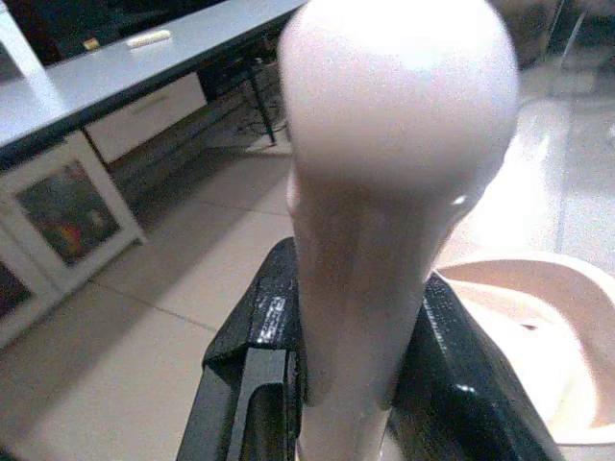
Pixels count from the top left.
What distance is the rounded pink broom handle at (385, 144) from the camera at? Tell me briefly.
The rounded pink broom handle at (385, 144) sits about 5.7 centimeters away.
Check whether the distance from the camera to the spot at (234, 315) is below 12 centimeters. Reply YES or NO.
YES
Which of these two is further from the camera: the spot at (593, 307), the spot at (277, 350)? Tell me briefly.
The spot at (593, 307), I'd say.
how far away is the spot at (563, 277) from the camera in this shot
Tell me briefly.
43.4 centimeters, roughly.
Can you tell how far the spot at (246, 30) is from the camera? Tell me briefly.
Somewhere near 86.2 centimeters.
